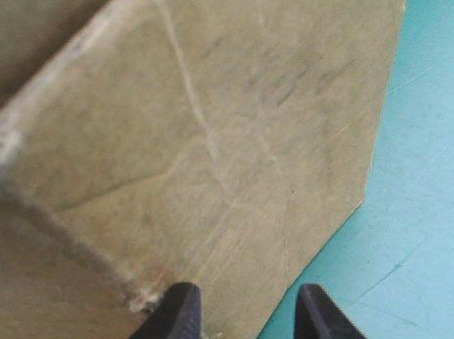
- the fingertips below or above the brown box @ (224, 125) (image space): Below.
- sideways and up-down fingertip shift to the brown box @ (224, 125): 0.5 cm to the left and 5.0 cm up.
